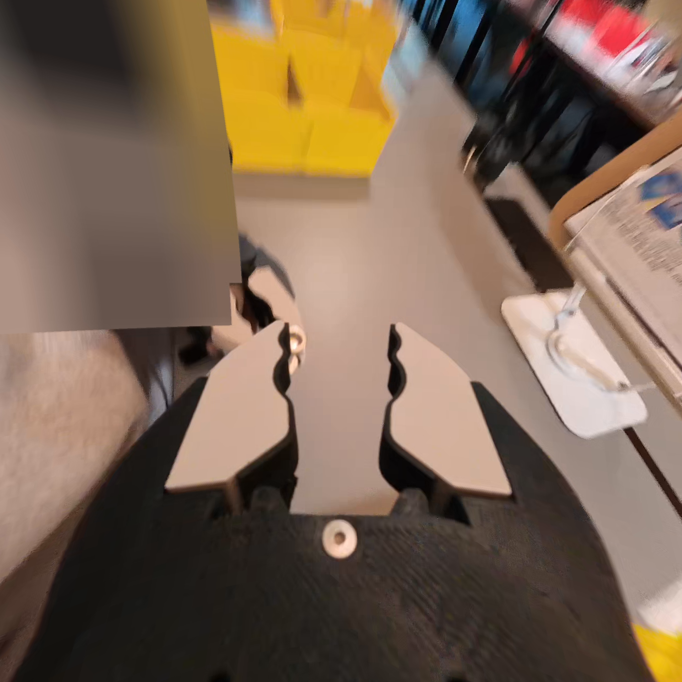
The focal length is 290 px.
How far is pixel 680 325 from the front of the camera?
27.8 cm

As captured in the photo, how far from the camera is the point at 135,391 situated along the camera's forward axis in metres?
0.300

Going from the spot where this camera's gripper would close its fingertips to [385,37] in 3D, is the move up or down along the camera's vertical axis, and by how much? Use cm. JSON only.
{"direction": "up", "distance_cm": 74.1}

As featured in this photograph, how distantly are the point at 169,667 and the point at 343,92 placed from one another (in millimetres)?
778

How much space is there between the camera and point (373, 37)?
0.701 meters

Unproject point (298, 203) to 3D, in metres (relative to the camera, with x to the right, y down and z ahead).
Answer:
(-0.072, -0.233, 0.483)

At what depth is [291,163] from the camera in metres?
0.500

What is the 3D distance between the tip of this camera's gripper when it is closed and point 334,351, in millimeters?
226

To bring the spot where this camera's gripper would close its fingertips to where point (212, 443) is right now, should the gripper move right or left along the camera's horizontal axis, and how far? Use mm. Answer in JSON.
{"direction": "left", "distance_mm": 32}

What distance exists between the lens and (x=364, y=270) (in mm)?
448

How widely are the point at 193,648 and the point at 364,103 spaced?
0.724m

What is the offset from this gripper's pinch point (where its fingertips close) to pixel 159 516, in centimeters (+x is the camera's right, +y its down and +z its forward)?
(-3.6, 4.2, -8.9)

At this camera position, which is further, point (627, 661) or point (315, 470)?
point (315, 470)

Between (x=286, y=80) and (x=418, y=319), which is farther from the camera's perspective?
(x=286, y=80)

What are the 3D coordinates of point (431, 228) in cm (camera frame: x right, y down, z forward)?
(16.9, -20.8, 53.2)

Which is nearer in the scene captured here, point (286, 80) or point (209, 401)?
point (209, 401)

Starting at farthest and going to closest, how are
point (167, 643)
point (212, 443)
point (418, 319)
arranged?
point (418, 319)
point (212, 443)
point (167, 643)

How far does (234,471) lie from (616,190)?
1.536 ft

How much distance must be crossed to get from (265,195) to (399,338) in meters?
0.454

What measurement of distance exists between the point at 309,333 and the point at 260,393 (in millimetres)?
289

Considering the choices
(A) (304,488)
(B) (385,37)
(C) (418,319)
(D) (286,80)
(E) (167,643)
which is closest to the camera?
(E) (167,643)

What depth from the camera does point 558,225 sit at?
0.366 m

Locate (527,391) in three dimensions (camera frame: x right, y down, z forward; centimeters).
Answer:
(26.5, 7.2, 40.7)

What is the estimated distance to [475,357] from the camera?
41.6 cm

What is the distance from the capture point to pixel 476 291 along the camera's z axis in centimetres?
48.1

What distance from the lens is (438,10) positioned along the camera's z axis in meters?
3.303

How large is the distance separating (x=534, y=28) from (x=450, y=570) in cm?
267.3
